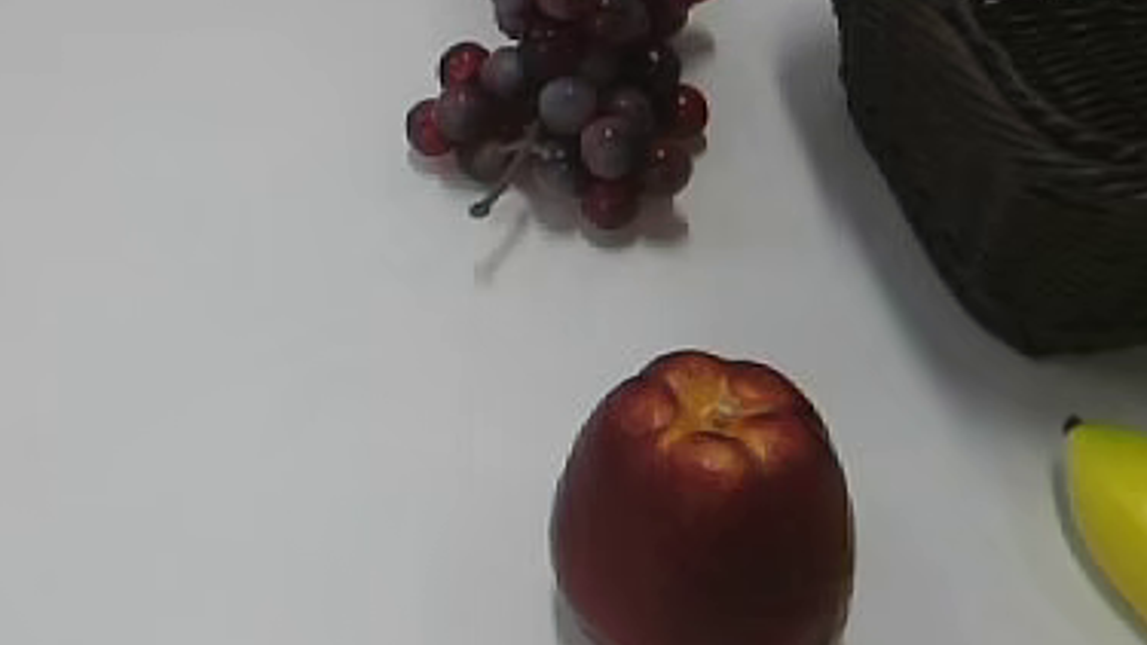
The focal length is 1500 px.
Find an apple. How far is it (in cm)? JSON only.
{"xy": [705, 533], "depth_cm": 32.3}
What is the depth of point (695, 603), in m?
0.33
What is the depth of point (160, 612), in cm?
38.3
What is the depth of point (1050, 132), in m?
0.36
